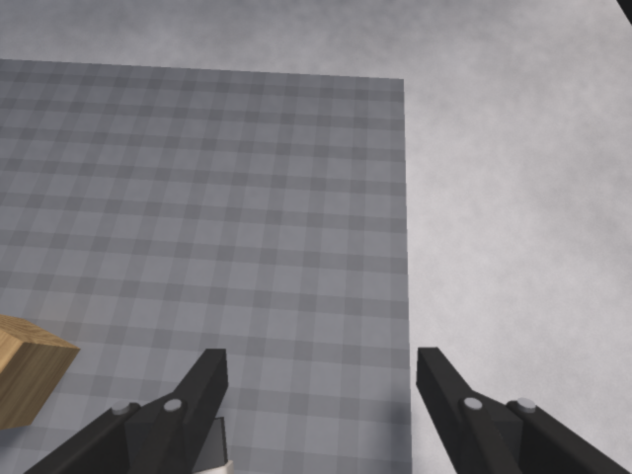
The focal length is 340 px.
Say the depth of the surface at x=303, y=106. Roughly 224 mm from the viewpoint.
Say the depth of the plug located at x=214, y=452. Roughly 141 mm from the viewpoint.
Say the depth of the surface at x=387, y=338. Roughly 168 mm from the viewpoint.
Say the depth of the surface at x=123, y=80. Roughly 234 mm from the viewpoint.
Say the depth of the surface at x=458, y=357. Roughly 165 mm from the viewpoint.
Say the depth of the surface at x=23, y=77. Roughly 237 mm from the viewpoint.
